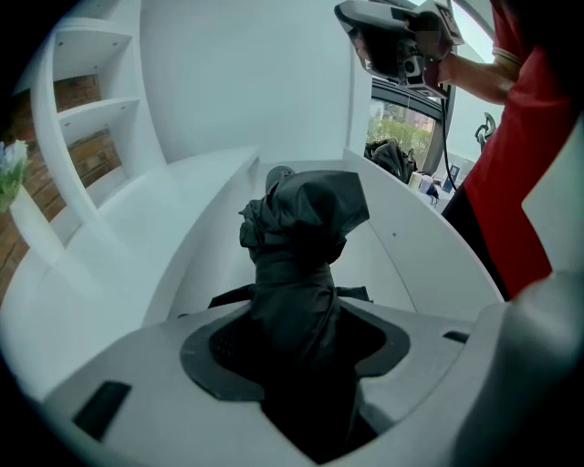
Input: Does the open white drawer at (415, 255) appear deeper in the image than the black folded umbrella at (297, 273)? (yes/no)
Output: Yes
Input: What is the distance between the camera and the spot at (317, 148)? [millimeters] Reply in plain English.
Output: Relative to the camera, the spot at (317, 148) sits at a depth of 642 mm.
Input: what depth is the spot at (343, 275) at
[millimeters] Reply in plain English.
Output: In this image, the depth of the spot at (343, 275) is roughly 197 mm.
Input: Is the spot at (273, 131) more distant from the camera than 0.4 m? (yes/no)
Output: Yes
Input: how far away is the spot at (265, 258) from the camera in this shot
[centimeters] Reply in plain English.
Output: The spot at (265, 258) appears at a camera distance of 10.4 cm.
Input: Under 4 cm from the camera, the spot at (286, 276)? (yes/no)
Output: No
